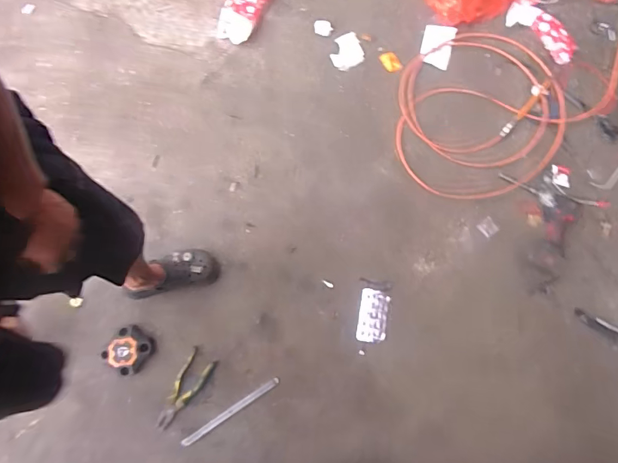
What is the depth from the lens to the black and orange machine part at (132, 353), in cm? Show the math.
Opposite edges: (143, 328), (113, 368)
Physical size across the line of sight ≈ 13.0 cm
Size in the image = √((143 − 113)² + (368 − 328)²) = 50 px
Focal length ≈ 430 px
Depth = focal length × physical size ÷ size in the image = 430 × 13.0 ÷ 50 = 111.8 cm
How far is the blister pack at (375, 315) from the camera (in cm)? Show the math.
Opposite edges: (377, 289), (369, 343)
Physical size across the line of sight ≈ 15.3 cm
Size in the image = √((377 − 369)² + (343 − 289)²) = 55 px
Depth = focal length × physical size ÷ size in the image = 430 × 15.3 ÷ 55 = 119.6 cm
